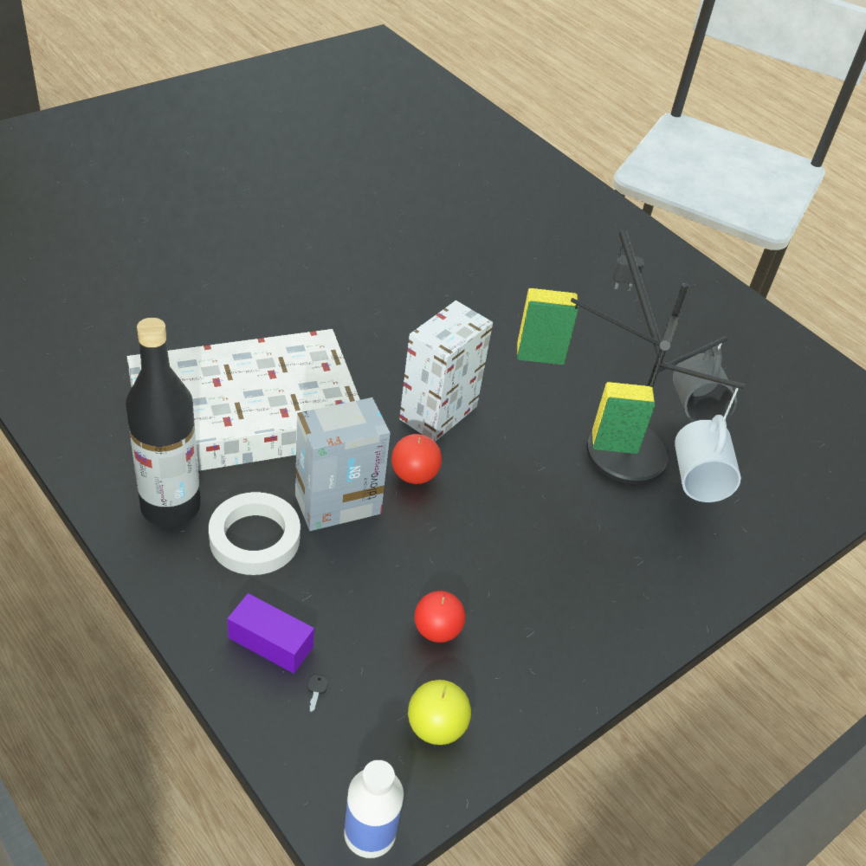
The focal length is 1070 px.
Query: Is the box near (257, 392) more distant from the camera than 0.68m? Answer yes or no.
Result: yes
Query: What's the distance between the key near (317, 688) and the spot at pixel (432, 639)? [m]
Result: Straight-line distance, the key near (317, 688) to the spot at pixel (432, 639): 0.15m.
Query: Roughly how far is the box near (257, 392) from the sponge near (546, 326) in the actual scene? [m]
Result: A string stretched from the box near (257, 392) to the sponge near (546, 326) would measure 0.40m.
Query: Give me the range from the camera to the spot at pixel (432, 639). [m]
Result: The distance from the camera to the spot at pixel (432, 639) comes out to 1.26m.
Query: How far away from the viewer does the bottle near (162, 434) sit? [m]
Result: Seen from the camera, the bottle near (162, 434) lies at a depth of 1.24m.
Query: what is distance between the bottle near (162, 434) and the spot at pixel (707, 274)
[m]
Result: Between the bottle near (162, 434) and the spot at pixel (707, 274), the distance is 1.04m.
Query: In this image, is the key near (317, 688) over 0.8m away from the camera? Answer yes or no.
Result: yes
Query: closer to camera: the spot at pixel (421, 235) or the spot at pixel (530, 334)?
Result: Of the two, the spot at pixel (421, 235) and the spot at pixel (530, 334), the one nearest the camera is the spot at pixel (530, 334).
